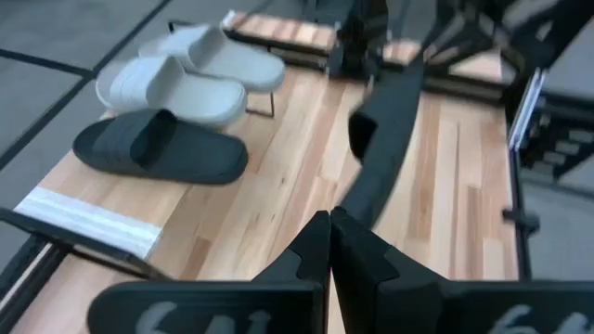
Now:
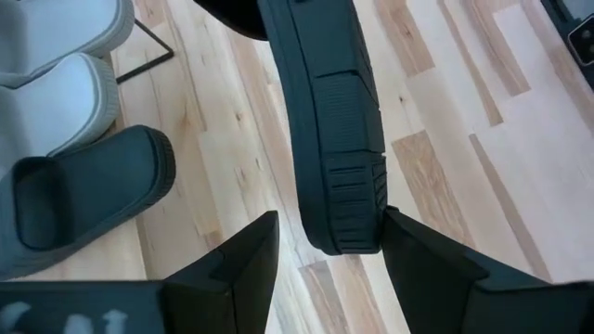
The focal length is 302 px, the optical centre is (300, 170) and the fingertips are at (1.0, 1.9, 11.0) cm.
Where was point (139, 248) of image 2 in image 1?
[175, 205]
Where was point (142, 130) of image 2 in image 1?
[240, 144]
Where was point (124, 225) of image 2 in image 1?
[178, 185]
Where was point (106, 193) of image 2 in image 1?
[190, 159]
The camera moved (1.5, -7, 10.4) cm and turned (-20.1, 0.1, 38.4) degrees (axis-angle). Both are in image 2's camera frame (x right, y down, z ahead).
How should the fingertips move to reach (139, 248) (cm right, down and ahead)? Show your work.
Same point in image 1: (175, 205)
Lens distortion: small
With the camera's turn undone = (175, 205) rotated by (20.1, -0.1, -38.4) degrees = (191, 175)
Shift in y = 175 - 248 = -73 px
Pixels from centre = 175 - 170 = 5 px
Depth = (focal length * move down - pixels from centre * move ahead) / shift = (302 * (-7) - 5 * 10.4) / (-73) = (-2114 - 52) / (-73) = -2166 / (-73) = 29.7 cm
Right of the camera ~ -16.0 cm
Down from the camera ~ 7.8 cm
Offset = (right, down, depth) - fingertips = (-16.0, 7.8, 29.7) - (1.0, 1.9, 11.0) = (-17.0, 5.9, 18.7) cm
Between the fingers? no
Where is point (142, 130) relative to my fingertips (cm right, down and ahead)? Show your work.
Same point in image 1: (240, 144)
Lens distortion: small
With the camera's turn undone = (240, 144) rotated by (20.1, -0.1, -38.4) degrees = (196, 86)
Shift in x = 196 - 142 = 54 px
Pixels from centre = 196 - 300 = -104 px
Depth = (focal length * move right - pixels from centre * move ahead) / shift = (302 * 1.5 - (-104) * 10.4) / 54 = (453 - (-1081.6)) / 54 = 1534.6 / 54 = 28.4 cm
Right of the camera = (x - centre x) * depth / focal length = (142 - 300) * 28.4 / 302 = -14.9 cm
Down from the camera = (y - centre y) * depth / focal length = (130 - 170) * 28.4 / 302 = -3.8 cm
Offset = (right, down, depth) - fingertips = (-14.9, -3.8, 28.4) - (1.0, 1.9, 11.0) = (-15.9, -5.7, 17.4) cm
Between the fingers? no
